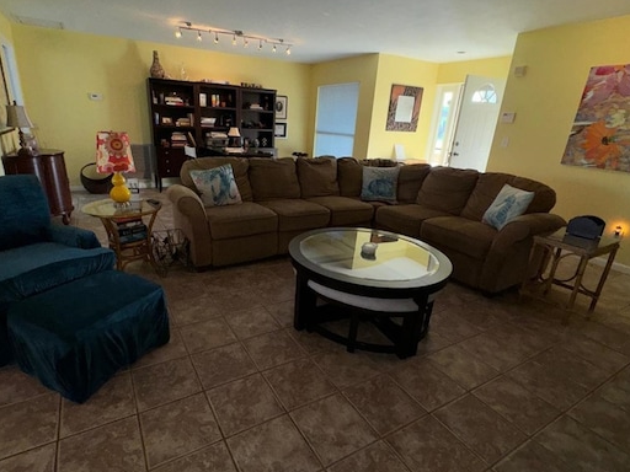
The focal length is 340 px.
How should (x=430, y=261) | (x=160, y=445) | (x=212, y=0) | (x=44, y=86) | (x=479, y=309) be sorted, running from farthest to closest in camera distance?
(x=44, y=86)
(x=212, y=0)
(x=479, y=309)
(x=430, y=261)
(x=160, y=445)

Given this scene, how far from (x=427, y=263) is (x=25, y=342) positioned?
7.12 feet

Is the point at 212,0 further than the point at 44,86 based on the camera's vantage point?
No

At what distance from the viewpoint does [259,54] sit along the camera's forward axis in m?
6.21

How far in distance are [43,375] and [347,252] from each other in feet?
5.79

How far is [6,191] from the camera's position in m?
1.93

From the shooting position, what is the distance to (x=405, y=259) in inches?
87.9

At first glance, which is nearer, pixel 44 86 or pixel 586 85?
pixel 586 85

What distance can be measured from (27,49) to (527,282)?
6854 mm

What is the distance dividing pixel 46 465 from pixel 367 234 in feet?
7.38

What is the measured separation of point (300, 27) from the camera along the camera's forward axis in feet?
14.1

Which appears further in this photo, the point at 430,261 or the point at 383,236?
the point at 383,236

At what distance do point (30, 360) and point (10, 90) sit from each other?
177 inches

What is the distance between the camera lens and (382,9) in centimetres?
351

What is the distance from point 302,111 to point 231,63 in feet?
5.84

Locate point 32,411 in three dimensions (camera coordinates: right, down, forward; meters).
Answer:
(-1.25, 0.78, 1.38)

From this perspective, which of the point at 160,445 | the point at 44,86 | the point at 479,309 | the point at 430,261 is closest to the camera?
the point at 160,445

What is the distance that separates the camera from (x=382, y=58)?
5700 millimetres

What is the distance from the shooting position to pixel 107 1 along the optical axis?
11.4 feet

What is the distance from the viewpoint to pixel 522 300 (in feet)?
9.31

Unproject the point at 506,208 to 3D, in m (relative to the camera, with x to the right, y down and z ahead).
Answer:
(1.58, -0.23, 2.95)

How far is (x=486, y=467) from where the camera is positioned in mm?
1379

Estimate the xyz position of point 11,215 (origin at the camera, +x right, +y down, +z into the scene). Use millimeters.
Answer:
(-1854, -124, 1933)
